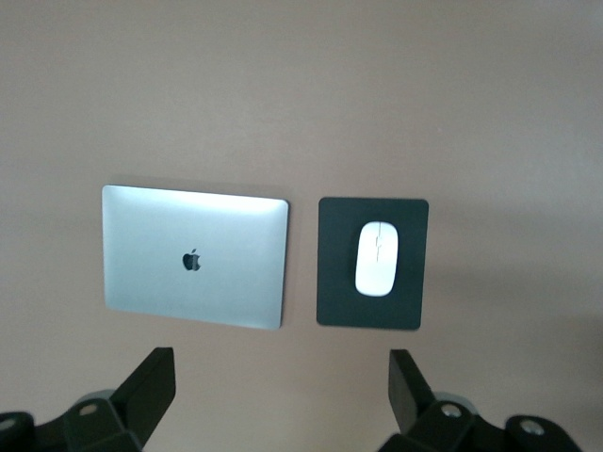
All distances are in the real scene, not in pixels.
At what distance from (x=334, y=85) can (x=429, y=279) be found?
32.6 centimetres

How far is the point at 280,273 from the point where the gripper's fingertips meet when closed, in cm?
41.5

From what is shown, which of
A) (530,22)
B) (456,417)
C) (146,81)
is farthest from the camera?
(146,81)

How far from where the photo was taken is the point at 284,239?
0.57m

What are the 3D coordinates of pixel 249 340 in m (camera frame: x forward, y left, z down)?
(0.613, 0.093, 0.186)

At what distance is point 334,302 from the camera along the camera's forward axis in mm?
586

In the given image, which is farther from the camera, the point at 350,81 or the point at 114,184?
the point at 114,184

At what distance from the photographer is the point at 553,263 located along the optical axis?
1.775 feet

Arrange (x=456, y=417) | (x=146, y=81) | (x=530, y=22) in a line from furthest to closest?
1. (x=146, y=81)
2. (x=530, y=22)
3. (x=456, y=417)

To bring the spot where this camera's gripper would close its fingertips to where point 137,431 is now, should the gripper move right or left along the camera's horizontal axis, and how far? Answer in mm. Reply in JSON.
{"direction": "left", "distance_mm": 46}

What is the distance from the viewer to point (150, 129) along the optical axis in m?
0.57

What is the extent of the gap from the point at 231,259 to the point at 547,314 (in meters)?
0.50

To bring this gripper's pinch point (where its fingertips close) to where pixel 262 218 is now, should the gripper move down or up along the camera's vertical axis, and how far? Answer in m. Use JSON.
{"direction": "up", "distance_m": 0.079}

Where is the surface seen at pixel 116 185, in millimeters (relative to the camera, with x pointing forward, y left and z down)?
(587, 304, -71)

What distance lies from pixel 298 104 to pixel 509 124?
305mm

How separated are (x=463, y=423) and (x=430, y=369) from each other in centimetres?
54.3

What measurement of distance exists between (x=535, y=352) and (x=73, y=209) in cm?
78.3

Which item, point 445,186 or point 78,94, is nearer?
point 445,186

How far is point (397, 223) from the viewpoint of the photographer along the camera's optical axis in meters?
0.55

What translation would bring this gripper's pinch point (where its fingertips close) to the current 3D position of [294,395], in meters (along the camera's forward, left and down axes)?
(0.457, 0.007, 0.221)

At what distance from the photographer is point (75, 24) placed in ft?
1.83

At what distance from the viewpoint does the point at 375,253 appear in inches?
21.47

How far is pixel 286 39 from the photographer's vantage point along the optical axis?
20.87 inches

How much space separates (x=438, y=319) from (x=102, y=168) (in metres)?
0.59

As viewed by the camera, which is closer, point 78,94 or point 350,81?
point 350,81

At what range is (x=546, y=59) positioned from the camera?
498mm

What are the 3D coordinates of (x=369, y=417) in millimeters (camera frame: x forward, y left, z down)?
(613, -110, 317)
